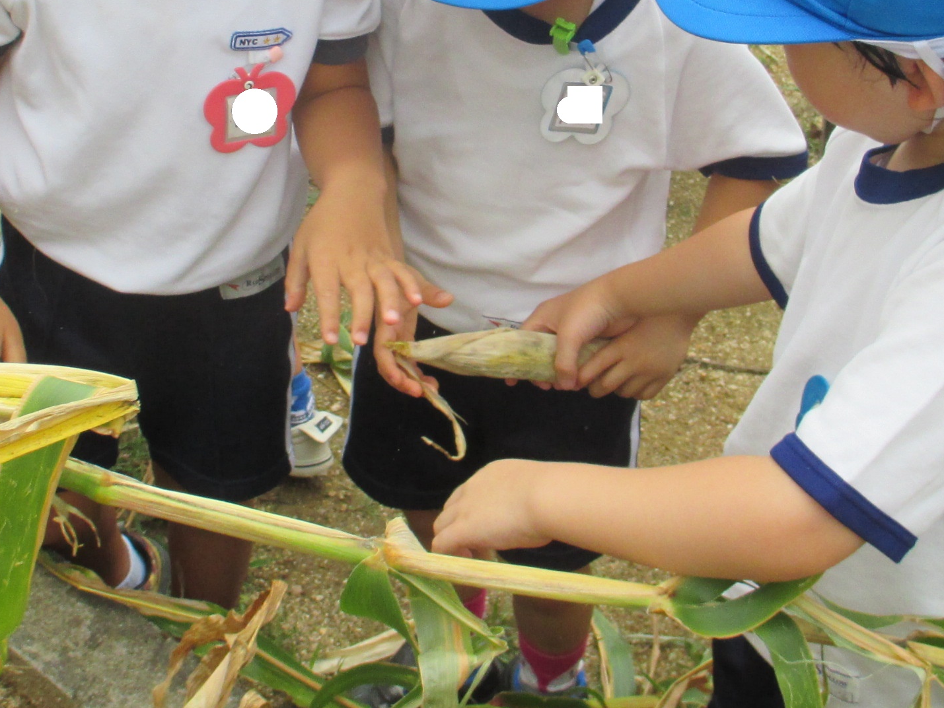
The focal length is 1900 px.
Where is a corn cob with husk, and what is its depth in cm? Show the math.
Position in the image: (491, 354)
Edge pixels: (390, 350), (603, 345)
Size in the image = √((603 − 390)² + (350 − 345)²) = 213 px
Real size ≈ 16.7 cm
Distance = focal length × real size / size in the image = 1900 × 16.7 / 213 = 149.0 cm
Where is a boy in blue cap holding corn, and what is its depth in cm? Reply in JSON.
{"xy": [534, 104], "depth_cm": 154.6}
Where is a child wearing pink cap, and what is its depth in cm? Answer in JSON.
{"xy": [158, 35], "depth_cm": 150.7}
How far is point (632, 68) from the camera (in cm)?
152.4
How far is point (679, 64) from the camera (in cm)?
153.1
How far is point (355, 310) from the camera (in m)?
1.473
